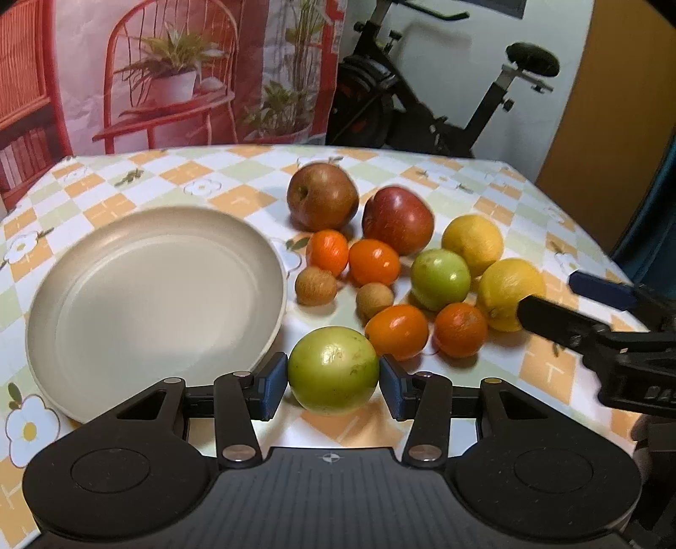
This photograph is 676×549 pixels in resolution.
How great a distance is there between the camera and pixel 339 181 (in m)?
0.258

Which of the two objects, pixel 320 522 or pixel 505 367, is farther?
pixel 505 367

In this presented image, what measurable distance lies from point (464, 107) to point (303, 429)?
147.3 centimetres

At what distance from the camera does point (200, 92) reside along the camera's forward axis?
0.718m

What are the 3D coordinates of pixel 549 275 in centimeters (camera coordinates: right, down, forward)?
(24.6, -1.1, 29.5)

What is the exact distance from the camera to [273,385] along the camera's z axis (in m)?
0.115

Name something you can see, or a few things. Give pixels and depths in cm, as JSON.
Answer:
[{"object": "green apple", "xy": [334, 370], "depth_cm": 13.5}, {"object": "plate", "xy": [271, 258], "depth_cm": 22.1}]

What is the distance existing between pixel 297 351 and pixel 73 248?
0.691 ft

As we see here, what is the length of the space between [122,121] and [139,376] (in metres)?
0.752

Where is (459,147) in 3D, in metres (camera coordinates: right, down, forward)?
(0.489, -0.531, 1.067)

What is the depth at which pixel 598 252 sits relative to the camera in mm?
361

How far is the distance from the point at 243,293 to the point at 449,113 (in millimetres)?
1424

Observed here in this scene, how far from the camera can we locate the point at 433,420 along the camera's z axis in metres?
0.074

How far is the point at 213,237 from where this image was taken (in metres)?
0.245

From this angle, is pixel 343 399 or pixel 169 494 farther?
pixel 343 399

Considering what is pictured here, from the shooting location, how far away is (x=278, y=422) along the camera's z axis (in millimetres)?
163

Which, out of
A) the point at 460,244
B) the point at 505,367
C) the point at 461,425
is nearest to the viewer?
the point at 461,425

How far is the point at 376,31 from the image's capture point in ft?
3.191
